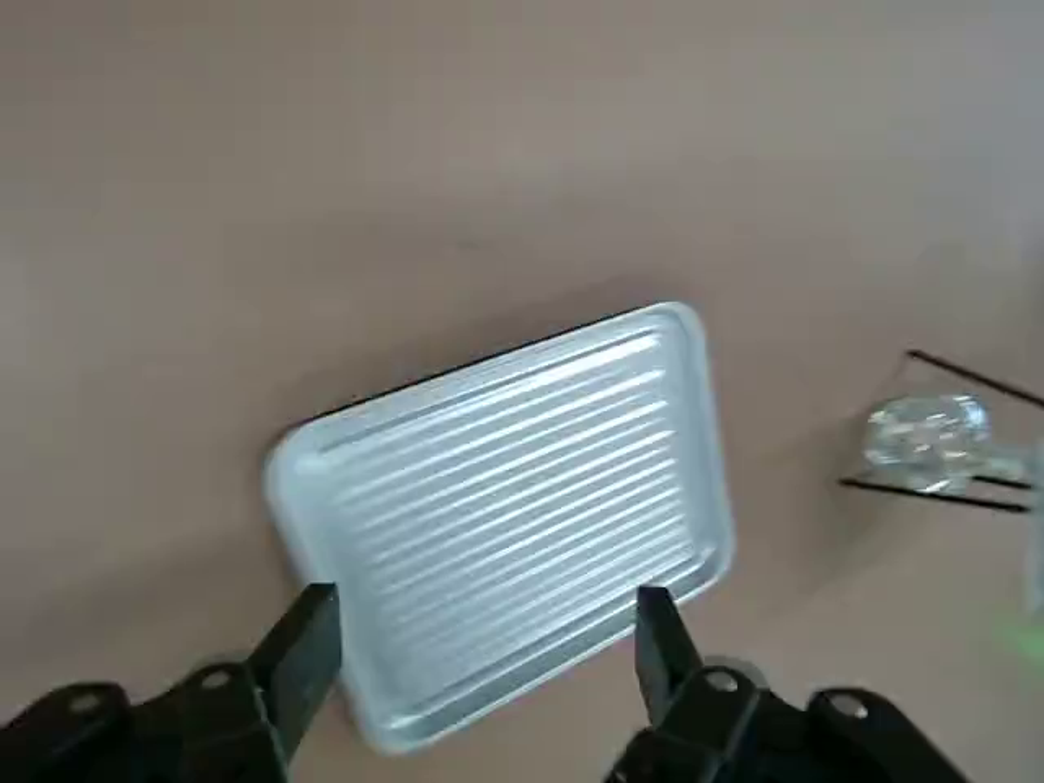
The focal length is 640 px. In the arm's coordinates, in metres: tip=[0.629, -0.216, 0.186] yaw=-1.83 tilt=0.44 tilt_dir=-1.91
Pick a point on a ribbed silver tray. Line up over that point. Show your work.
Ribbed silver tray: pixel (486, 509)
Going straight down, the gripper lands at: (361, 451)
Offset right in the picture ≈ 0.069 m
Offset up in the picture ≈ -0.043 m
Picture right, in the arm's axes = (cos(yaw), sin(yaw)) = (cos(-1.83), sin(-1.83)) = (-0.256, -0.967)
Picture up, in the arm's axes = (-sin(yaw), cos(yaw)) = (0.967, -0.256)
Move = offset right × picture right + offset up × picture up = 0.069 × (-0.256, -0.967) + (-0.043) × (0.967, -0.256) = (-0.059, -0.056) m
Target = tip + move = (0.629, -0.216) + (-0.059, -0.056) = (0.570, -0.272) m
Distance to move = √((-0.059)² + (-0.056)²) = 0.081 m
Lined up already (within 0.02 m)? 0.081 ≥ 0.02, so no
